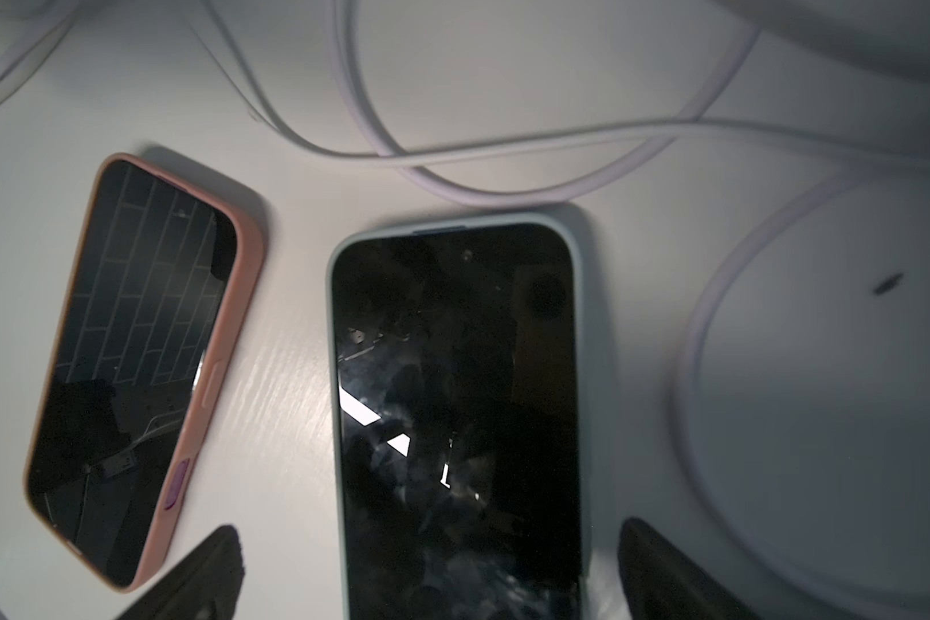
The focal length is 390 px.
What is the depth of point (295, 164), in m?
0.131
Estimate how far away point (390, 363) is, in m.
0.115
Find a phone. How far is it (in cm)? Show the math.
Pixel: (168, 262)
Endpoints: (71, 548), (190, 185)
Size in pixels = √((190 − 71)² + (548 − 185)²) = 382 px
Actual size ≈ 14.7 cm
Distance = focal length × actual size / size in pixels = 390 × 14.7 / 382 = 15.0 cm
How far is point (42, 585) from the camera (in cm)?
17.8
